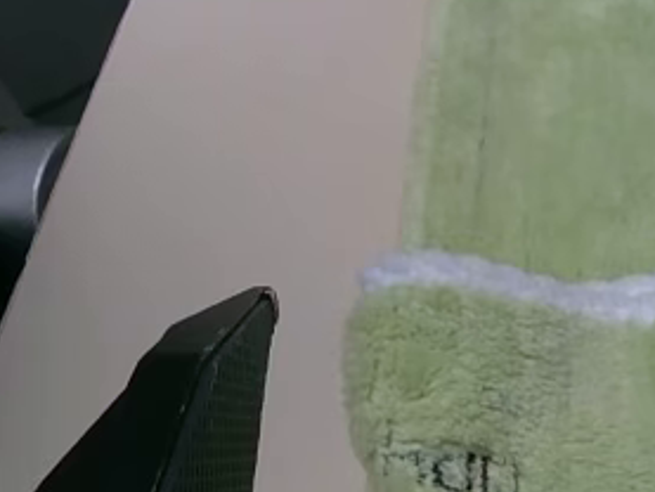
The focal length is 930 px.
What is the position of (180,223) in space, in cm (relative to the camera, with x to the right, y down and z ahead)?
(-4.0, -0.6, 26.8)

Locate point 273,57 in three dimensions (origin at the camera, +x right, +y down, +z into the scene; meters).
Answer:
(-0.016, -0.058, 0.294)

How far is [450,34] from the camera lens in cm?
27.5

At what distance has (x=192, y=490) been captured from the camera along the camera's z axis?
9.9 centimetres

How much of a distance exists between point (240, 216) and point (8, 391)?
74mm

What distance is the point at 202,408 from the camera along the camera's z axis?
10.4 cm

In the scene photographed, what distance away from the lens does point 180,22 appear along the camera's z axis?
1.027ft

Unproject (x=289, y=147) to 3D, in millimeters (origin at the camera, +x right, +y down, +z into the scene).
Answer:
(-10, -28, 272)

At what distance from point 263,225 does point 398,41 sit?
0.072 m

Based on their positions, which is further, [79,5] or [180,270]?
[79,5]

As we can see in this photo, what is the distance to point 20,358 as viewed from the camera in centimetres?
25.6

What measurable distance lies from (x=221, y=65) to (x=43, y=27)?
1.067 meters

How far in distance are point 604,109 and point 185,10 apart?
0.146m

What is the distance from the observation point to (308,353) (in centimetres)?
23.4

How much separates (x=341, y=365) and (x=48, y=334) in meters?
0.082

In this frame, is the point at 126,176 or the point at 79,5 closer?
the point at 126,176

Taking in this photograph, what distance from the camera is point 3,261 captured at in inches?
17.08

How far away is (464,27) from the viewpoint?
275mm

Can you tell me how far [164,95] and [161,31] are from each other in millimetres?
28

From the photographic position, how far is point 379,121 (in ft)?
0.877
